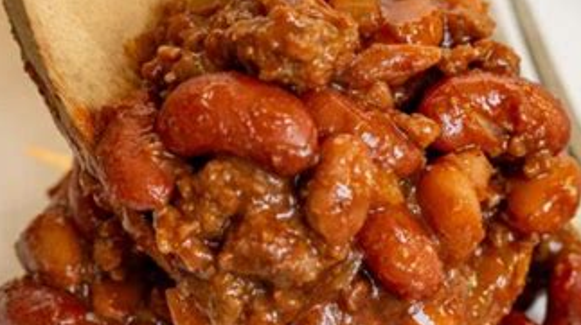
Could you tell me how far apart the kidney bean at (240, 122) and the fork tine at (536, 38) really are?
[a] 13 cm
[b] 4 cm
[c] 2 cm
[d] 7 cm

d

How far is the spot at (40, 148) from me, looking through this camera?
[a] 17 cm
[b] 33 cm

b

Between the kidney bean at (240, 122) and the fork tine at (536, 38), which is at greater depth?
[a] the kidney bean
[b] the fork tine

b

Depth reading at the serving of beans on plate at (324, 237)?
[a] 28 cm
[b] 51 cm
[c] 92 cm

a

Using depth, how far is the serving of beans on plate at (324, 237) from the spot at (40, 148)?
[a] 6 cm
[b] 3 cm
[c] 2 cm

a

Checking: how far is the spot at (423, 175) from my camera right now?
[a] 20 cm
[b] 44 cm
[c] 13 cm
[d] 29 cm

d

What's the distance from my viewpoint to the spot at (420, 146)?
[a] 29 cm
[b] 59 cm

a

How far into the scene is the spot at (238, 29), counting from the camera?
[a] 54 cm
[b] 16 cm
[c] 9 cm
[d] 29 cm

d

